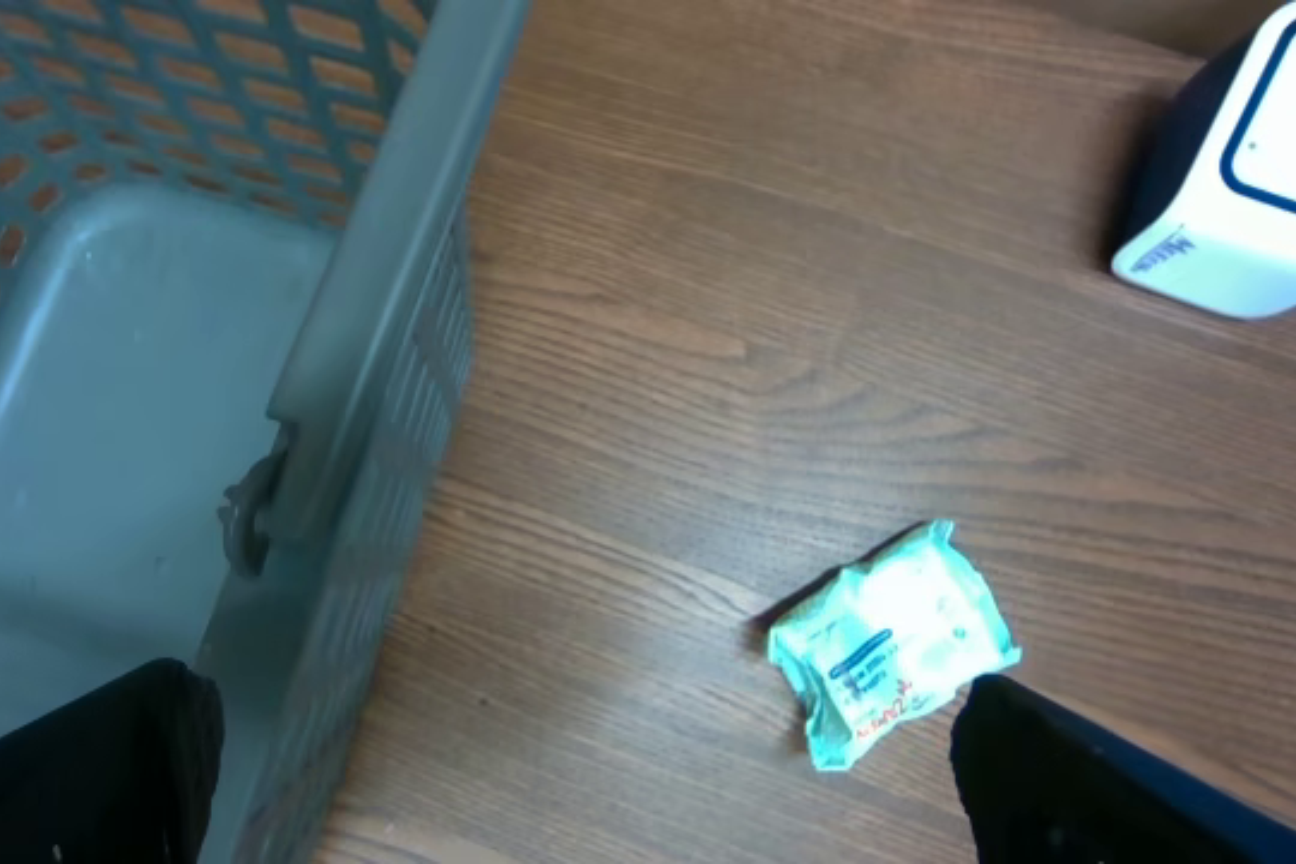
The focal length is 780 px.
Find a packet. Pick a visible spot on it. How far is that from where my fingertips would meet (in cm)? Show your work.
Where the fingertips would meet: at (571, 711), depth ≈ 9.5 cm
Packet: at (894, 634), depth ≈ 36.7 cm
Ahead = object depth - fingertip depth = 36.7 - 9.5 = 27.2 cm
Right of the fingertips ≈ 15.0 cm
Down from the fingertips ≈ 6.0 cm
Total distance = √(ahead² + right² + down²) = √(27.2² + 15.0² + 6.0²) = 31.6 cm
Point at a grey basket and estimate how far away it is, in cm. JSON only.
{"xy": [121, 267], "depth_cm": 40.0}
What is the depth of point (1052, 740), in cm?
7.7
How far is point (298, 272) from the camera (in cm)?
40.1
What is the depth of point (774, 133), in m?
0.437
